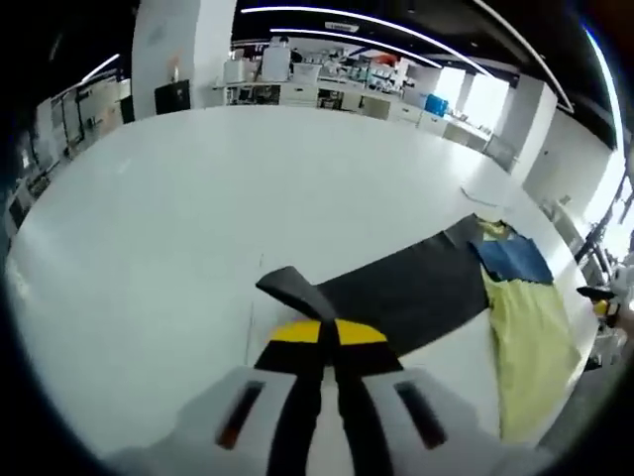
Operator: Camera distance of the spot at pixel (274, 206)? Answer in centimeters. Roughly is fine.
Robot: 30 cm
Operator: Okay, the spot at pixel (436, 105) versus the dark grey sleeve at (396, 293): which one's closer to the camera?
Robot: The dark grey sleeve at (396, 293)
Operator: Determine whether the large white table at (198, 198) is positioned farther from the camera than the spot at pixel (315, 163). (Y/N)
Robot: N
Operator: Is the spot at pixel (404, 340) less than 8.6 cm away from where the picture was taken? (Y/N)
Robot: N
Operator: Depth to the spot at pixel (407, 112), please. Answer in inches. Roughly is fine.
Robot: 77 in
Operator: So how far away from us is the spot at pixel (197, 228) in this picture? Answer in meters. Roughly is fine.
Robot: 0.24 m
